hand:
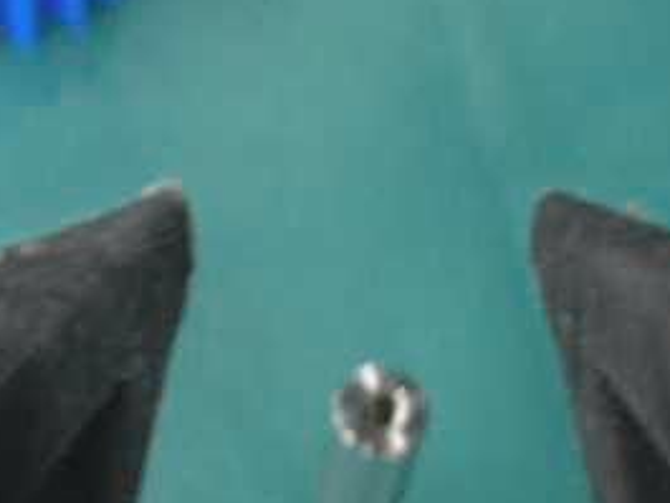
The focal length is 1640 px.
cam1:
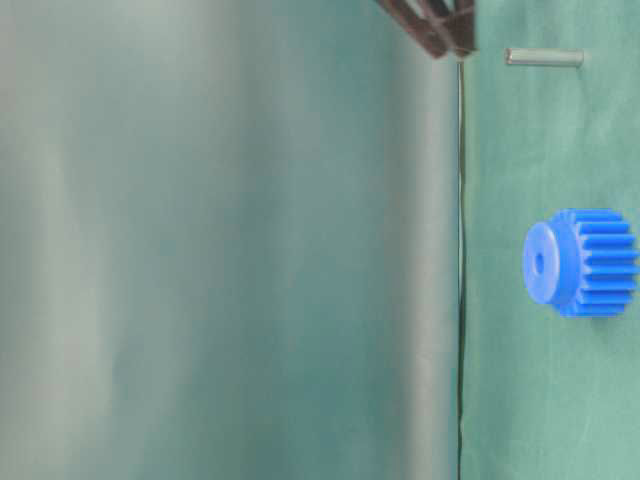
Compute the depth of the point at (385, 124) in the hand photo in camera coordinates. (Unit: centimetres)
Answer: 28.8
